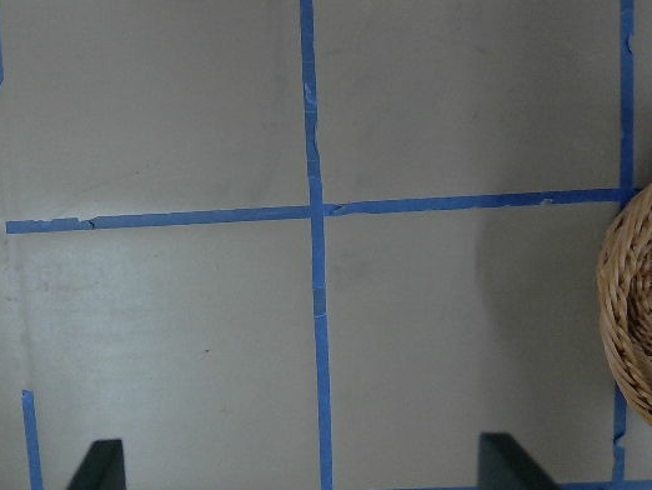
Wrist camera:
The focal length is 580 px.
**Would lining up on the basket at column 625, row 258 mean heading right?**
yes

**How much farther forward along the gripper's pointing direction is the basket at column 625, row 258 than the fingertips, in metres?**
Approximately 0.219 m.

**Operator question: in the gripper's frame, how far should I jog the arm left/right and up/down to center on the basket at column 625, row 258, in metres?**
Right by 0.227 m, then up by 0.022 m.

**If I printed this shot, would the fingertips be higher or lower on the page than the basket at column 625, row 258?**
Lower.

